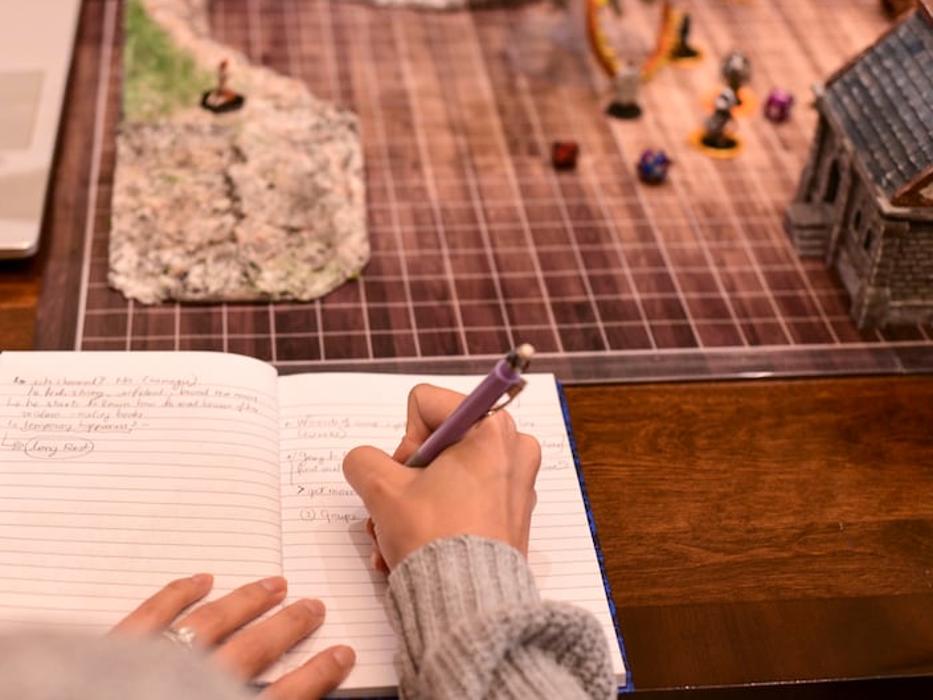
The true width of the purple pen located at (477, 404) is 1 cm.
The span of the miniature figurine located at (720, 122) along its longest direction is 4 cm.
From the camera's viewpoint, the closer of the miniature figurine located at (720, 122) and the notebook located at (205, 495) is the notebook.
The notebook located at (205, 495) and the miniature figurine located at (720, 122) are 45 cm apart.
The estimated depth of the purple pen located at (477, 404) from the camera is 74 cm.
